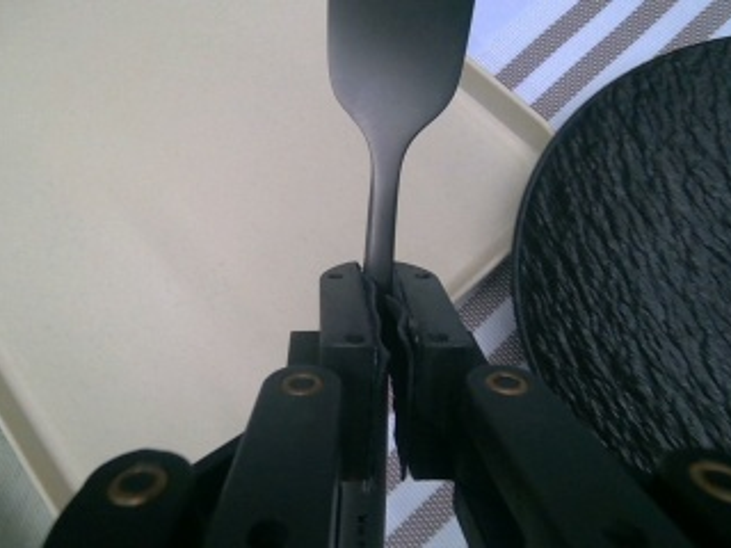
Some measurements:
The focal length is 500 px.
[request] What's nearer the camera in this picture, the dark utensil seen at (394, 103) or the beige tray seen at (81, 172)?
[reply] The dark utensil.
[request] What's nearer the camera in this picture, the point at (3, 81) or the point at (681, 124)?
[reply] The point at (681, 124).
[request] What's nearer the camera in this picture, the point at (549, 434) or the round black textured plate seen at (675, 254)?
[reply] The point at (549, 434).
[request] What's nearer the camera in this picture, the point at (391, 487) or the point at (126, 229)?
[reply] The point at (391, 487).
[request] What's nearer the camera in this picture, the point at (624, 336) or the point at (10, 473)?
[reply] The point at (624, 336).
